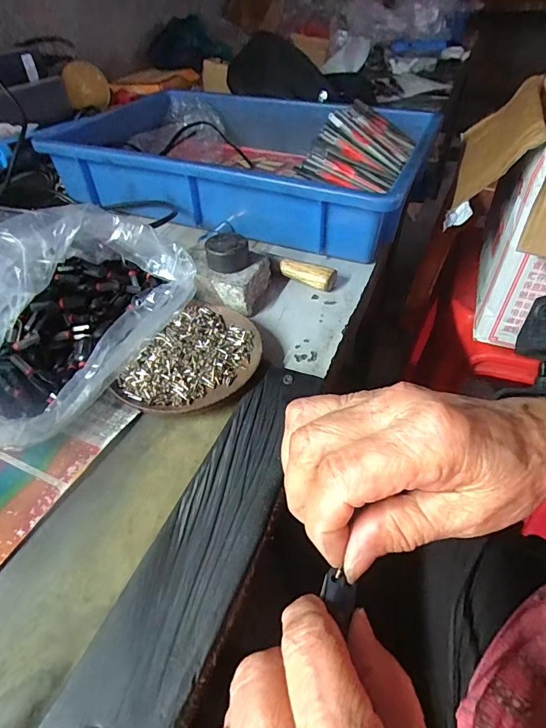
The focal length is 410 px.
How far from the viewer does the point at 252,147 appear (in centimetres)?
66.9

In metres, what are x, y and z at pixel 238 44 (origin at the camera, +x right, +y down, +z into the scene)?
(-0.080, -0.754, 0.967)

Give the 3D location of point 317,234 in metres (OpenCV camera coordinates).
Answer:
(0.046, -0.131, 0.416)

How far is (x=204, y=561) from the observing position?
0.686 feet

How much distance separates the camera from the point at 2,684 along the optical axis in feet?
0.588

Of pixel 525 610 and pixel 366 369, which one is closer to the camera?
pixel 525 610

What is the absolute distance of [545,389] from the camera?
8.08 inches

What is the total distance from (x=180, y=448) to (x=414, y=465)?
0.165 meters

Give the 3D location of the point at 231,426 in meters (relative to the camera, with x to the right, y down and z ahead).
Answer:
(-0.027, 0.040, 0.266)

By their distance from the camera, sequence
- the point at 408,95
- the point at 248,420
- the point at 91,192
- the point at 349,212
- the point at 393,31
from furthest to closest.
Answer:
1. the point at 393,31
2. the point at 408,95
3. the point at 91,192
4. the point at 349,212
5. the point at 248,420

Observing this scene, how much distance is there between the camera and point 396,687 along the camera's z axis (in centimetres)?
14.0

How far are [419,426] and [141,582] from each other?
6.08 inches

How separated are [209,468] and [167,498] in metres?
0.030

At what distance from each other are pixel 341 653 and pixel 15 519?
0.649 ft

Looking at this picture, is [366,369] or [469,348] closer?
[469,348]

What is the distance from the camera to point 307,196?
0.380m

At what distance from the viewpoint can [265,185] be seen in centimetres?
39.5

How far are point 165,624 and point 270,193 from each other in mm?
360

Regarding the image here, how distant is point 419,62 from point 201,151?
83.8 cm

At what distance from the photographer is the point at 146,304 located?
332 millimetres

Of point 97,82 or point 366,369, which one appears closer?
point 97,82

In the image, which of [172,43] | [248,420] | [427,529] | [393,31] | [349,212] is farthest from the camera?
[393,31]

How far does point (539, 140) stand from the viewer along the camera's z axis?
382 mm
